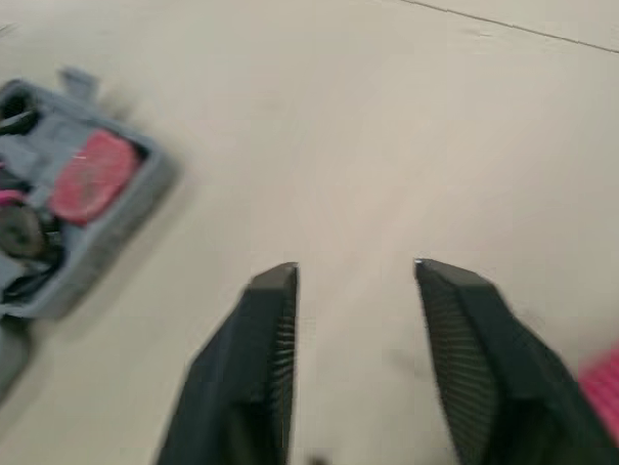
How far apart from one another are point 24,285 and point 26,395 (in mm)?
62

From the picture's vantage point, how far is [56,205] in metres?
0.240

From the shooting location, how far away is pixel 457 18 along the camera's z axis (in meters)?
0.252

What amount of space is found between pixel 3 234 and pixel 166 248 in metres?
0.113

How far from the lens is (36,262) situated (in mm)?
232

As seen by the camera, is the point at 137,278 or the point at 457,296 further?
the point at 137,278

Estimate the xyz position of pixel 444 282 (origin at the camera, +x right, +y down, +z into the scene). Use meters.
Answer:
(0.027, 0.010, 0.079)

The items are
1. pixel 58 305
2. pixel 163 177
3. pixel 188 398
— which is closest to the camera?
pixel 188 398

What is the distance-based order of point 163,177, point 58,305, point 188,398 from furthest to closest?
1. point 163,177
2. point 58,305
3. point 188,398

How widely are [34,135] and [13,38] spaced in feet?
0.625

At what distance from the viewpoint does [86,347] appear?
0.202m

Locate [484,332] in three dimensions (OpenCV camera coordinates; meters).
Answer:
(0.028, 0.016, 0.063)

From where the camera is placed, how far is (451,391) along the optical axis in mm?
74

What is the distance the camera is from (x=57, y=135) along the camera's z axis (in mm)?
288

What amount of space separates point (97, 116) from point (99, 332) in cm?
14.8

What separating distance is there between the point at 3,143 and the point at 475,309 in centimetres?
34.7

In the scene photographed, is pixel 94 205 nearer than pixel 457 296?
No

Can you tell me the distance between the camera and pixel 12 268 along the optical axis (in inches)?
9.20

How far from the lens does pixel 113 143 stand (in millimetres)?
253

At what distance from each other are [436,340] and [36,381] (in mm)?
207

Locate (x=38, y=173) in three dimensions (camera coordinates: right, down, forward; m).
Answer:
(-0.185, -0.040, 0.275)

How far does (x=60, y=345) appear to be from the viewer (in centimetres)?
20.7
